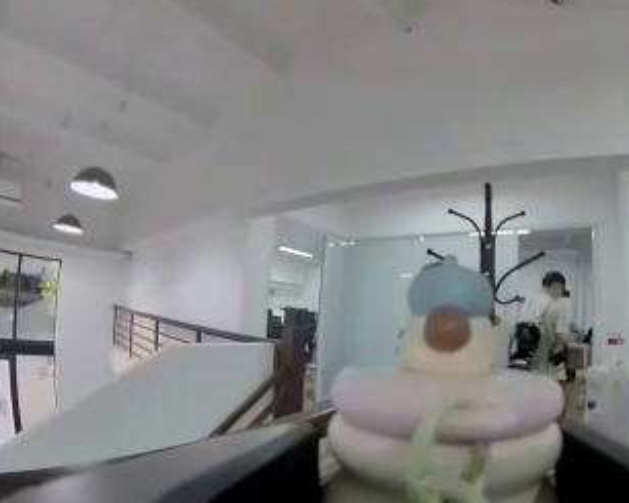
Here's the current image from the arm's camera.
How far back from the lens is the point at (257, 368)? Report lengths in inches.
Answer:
98.0 inches
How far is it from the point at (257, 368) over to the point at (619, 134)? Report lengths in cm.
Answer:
293.1 centimetres
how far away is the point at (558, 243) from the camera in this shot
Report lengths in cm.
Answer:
286.4 centimetres
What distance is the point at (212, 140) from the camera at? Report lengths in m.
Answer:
4.198 metres
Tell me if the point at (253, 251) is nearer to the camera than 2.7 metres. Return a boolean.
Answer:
false
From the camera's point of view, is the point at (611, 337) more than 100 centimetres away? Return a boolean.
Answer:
true
